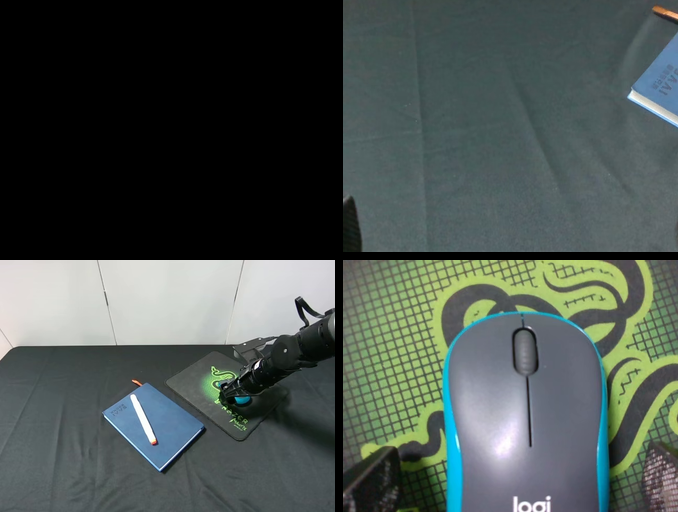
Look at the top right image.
I need the actual distance from the point at (618,198) to the point at (633,27), not the on-screen one. Around 24.3 centimetres.
Compared with the point at (568,131), is the point at (633,27) closer to the camera? Answer yes or no. no
In three-dimensional space, how far apart are the point at (506,173) and the point at (658,186)? approx 14.7 centimetres
Estimate the depth separation of the point at (637,34) relative to the point at (618,198). 12.4 centimetres, approximately.
Need depth of the point at (658,186) from the camera. 38.0 centimetres.
Is the point at (608,160) out past 68 centimetres from the camera? Answer yes or no. no
What's the distance to the point at (506,173) from the camera position? I'd say 39.1 centimetres.
